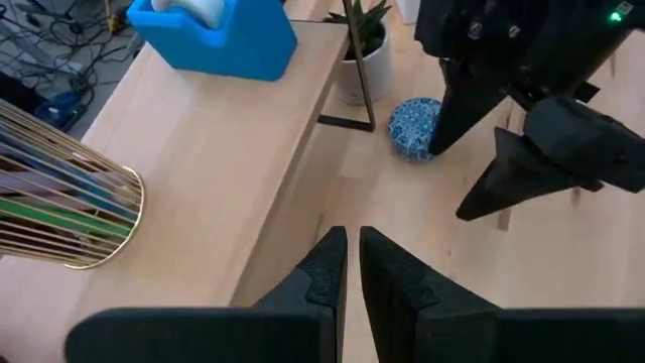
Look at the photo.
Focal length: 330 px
Distance from the spot at pixel (x=212, y=186) to the blue tape dispenser near (x=217, y=34)? The distance is about 0.106 m.
Depth to the blue tape dispenser near (x=217, y=34), please. I'd estimate 0.228 m.
which one closer to camera, the spot at pixel (x=20, y=171) or the spot at pixel (x=438, y=211)? Pretty sure it's the spot at pixel (x=20, y=171).
How far does the spot at pixel (x=212, y=186) lie from the point of view of this shot? Looks like 0.225 m.
Taking 0.1 m as the threshold, is the spot at pixel (x=285, y=132) beyond it from the camera? Reply YES or NO. YES
Quick sanity check: the spot at pixel (x=621, y=84) more than 0.2 m out from the camera? Reply YES or NO. YES
How far into the scene is the blue patterned bowl near (x=413, y=127), counting from the camera? Estimated at 0.322 m.
What depth would a depth sensor at the camera report for the spot at pixel (x=354, y=34)? The depth is 0.254 m.
